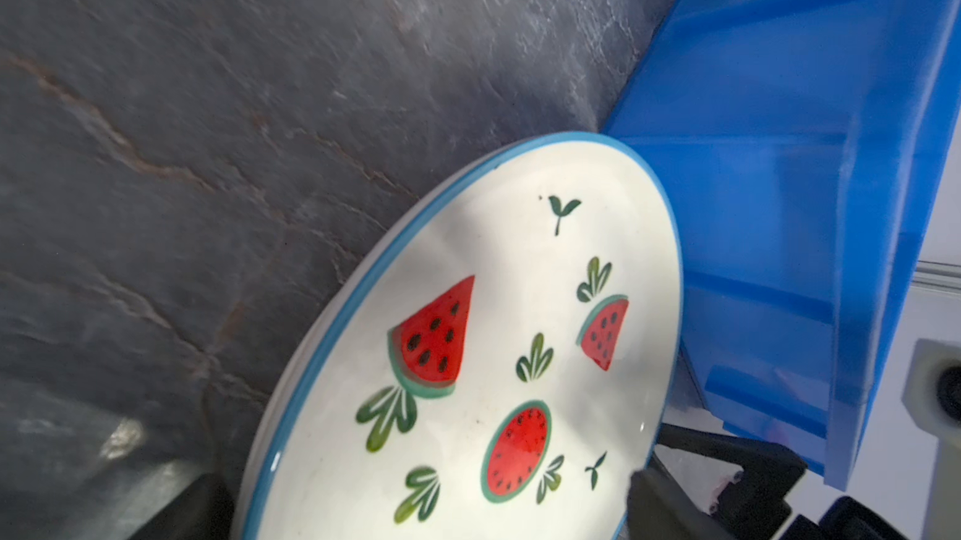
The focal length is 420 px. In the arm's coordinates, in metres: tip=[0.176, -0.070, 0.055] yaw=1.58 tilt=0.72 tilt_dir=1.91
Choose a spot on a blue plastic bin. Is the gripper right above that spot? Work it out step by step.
Blue plastic bin: at (790, 104)
Where the gripper would land: (359, 446)
Offset right in the image: about 0.140 m
Offset up in the image: about 0.085 m
Image right, in the arm's axes = (cos(yaw), sin(yaw)) = (cos(1.58), sin(1.58)) = (-0.009, 1.000)
Image up, in the arm's axes = (-sin(yaw), cos(yaw)) = (-1.000, -0.009)
Move = offset right * image right + offset up * image up = 0.140 * (-0.009, 1.000) + 0.085 * (-1.000, -0.009) = (-0.086, 0.139) m
Goal = tip + move = (0.176, -0.070) + (-0.086, 0.139) = (0.090, 0.069) m
Length of the move = sqrt((-0.086)^2 + 0.139^2) = 0.163 m
Lined up (within 0.02 m)? 0.163 >= 0.02, so no
